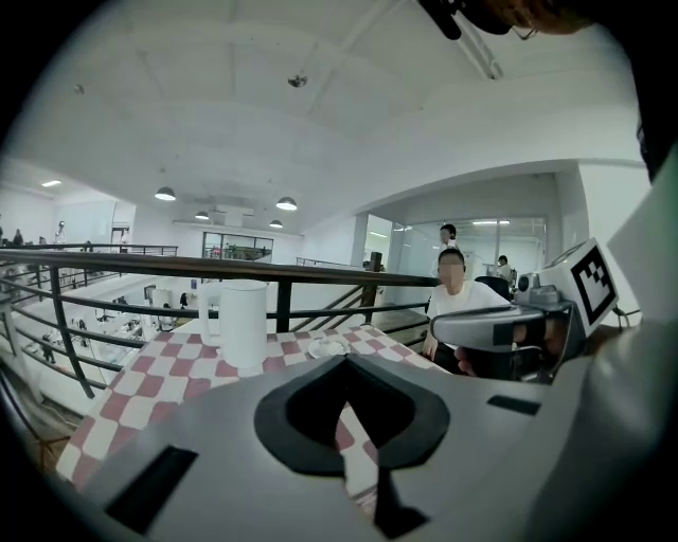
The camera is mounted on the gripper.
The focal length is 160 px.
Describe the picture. A fisheye view from a gripper shows a checkered table with a white pitcher-like container beside a railing, overlooking a large white indoor space with people in the background.
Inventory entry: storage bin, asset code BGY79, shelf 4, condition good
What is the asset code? BGY79
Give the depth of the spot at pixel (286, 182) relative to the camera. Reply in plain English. Depth: 4.11 m.
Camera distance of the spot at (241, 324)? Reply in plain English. The depth is 0.37 m.
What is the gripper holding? The gripper isn't holding anything.
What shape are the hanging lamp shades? Dome-shaped
